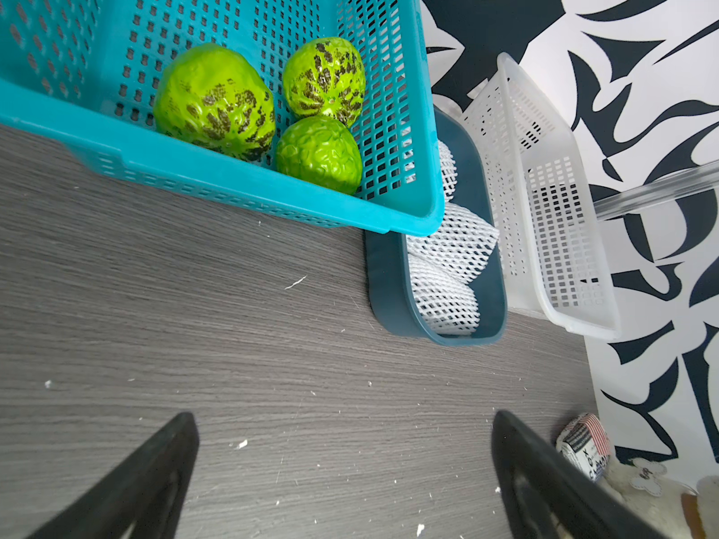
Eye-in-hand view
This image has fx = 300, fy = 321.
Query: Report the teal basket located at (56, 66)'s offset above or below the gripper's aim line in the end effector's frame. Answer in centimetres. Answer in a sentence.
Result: The up/down offset of the teal basket located at (56, 66) from the tool axis, in the gripper's frame, is 10.1 centimetres up.
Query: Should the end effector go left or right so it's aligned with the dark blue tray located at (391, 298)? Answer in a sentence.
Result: Relative to the end effector, the dark blue tray located at (391, 298) falls on the right.
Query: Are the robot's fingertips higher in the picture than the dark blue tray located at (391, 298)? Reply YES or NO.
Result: NO.
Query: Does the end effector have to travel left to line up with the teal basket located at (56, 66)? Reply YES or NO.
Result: YES
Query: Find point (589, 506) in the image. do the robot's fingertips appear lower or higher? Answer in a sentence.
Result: The robot's fingertips are higher in the image.
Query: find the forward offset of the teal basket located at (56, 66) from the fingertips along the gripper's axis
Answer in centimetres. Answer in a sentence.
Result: Only counting the approach direction, the teal basket located at (56, 66) is forward of the fingertip plane by 12.0 centimetres.
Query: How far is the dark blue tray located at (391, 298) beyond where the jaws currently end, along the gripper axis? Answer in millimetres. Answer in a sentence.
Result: Counting only the direction the gripper points, the dark blue tray located at (391, 298) is ahead of the jaw tips by 160 millimetres.
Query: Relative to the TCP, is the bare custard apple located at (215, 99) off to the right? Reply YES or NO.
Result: NO
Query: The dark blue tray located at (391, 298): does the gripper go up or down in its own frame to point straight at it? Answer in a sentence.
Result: To aim directly at the dark blue tray located at (391, 298), the end effector must shift, in its own frame, down.
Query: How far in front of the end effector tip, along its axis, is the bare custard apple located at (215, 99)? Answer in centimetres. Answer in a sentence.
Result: The forward distance from the fingertips along the tool axis to the bare custard apple located at (215, 99) is 13.4 centimetres.
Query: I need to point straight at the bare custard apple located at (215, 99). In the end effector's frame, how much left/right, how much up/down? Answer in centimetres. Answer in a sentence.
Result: In the gripper frame, pointing the fingers straight at the bare custard apple located at (215, 99) calls for a shift of 7.2 centimetres to the left and 8.7 centimetres up.
